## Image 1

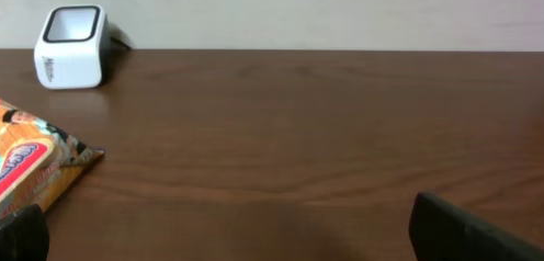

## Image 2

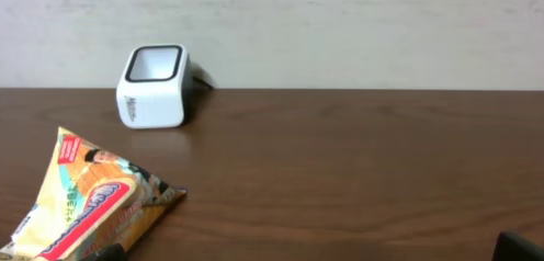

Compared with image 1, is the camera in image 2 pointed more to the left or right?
Left.

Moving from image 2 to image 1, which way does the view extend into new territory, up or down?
Down.

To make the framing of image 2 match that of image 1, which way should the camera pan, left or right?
Right.

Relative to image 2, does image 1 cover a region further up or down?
Down.

